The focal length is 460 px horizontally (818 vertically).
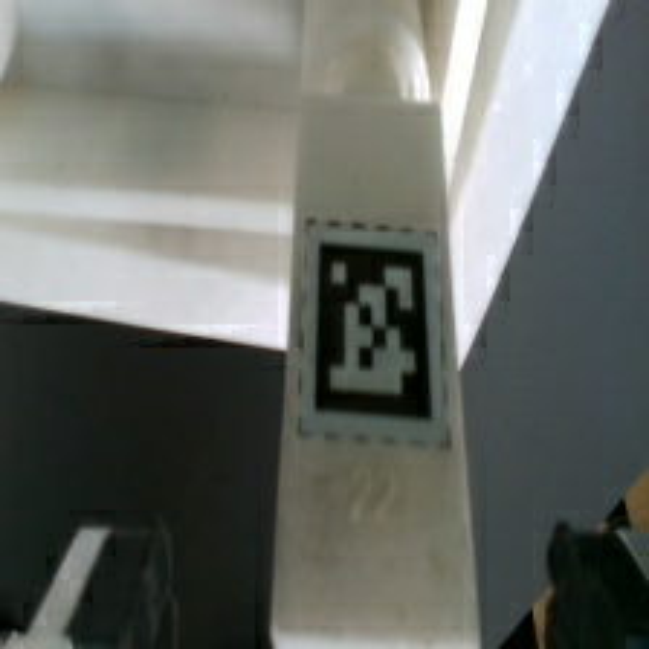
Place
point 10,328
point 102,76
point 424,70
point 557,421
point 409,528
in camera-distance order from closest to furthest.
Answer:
1. point 409,528
2. point 424,70
3. point 102,76
4. point 10,328
5. point 557,421

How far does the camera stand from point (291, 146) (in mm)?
142

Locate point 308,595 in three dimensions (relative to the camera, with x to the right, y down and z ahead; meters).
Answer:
(-0.003, 0.023, 0.068)

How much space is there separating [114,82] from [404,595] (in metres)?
0.126

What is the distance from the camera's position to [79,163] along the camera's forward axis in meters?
0.133

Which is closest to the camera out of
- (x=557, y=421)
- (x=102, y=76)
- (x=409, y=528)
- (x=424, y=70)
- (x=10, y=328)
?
(x=409, y=528)

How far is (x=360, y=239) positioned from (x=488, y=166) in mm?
55

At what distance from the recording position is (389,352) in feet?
0.267

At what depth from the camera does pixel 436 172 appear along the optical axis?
9.4cm

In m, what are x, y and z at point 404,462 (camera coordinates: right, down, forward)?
(0.012, 0.013, 0.076)

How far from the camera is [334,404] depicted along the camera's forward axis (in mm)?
78

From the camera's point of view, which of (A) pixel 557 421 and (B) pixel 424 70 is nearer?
(B) pixel 424 70

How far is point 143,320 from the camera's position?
0.505 feet

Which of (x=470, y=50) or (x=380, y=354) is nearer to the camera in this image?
(x=380, y=354)

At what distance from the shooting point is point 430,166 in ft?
0.309

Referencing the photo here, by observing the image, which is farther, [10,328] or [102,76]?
[10,328]

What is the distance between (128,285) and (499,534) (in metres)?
0.238

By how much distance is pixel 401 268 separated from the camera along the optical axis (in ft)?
0.284

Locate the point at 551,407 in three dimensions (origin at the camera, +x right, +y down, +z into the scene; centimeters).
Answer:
(11.0, 2.4, 22.8)

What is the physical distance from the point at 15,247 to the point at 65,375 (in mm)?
81

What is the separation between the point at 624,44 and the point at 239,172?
0.120 metres

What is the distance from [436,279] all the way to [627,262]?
0.139 meters

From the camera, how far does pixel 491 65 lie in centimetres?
11.4
